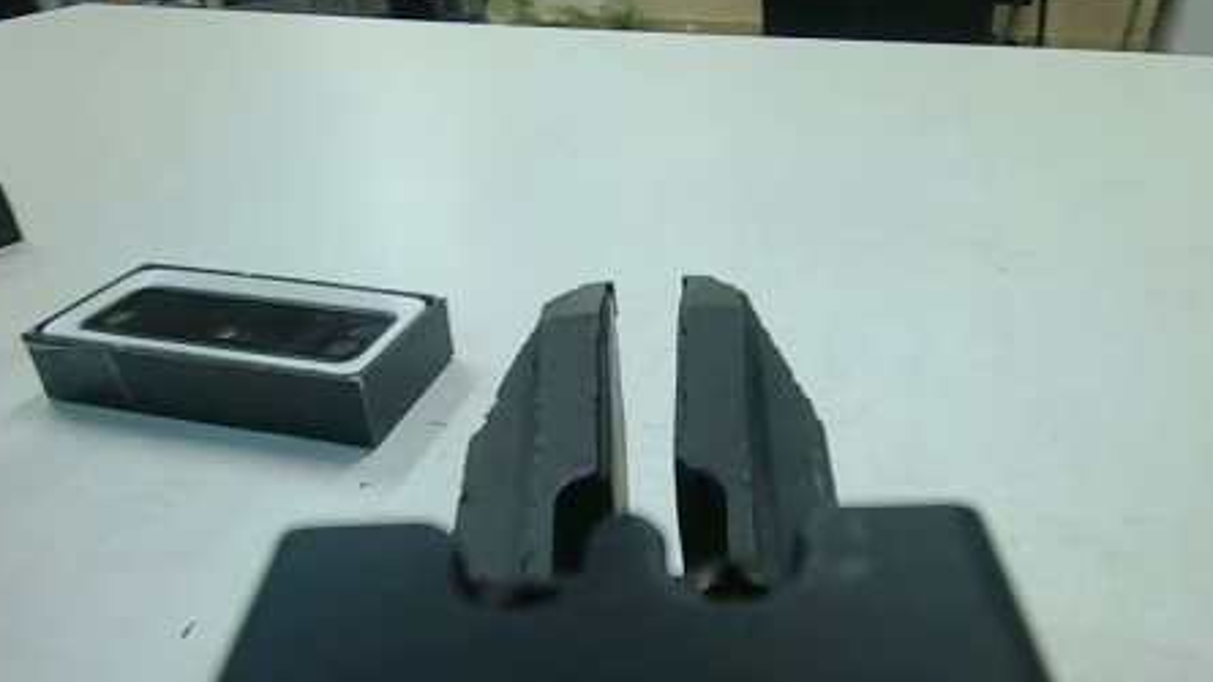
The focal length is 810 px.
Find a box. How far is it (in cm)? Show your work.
Location: (243, 356)
Opposite edges: (35, 325), (435, 376)
Span in the image = √((435 - 35)² + (376 - 325)²) = 403 px
Real span ≈ 11.3 cm
Distance from the camera = focal length × real span / span in the image = 810 × 11.3 / 403 = 22.7 cm
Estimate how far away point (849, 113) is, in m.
0.501
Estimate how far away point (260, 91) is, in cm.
55.2
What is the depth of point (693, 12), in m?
2.672
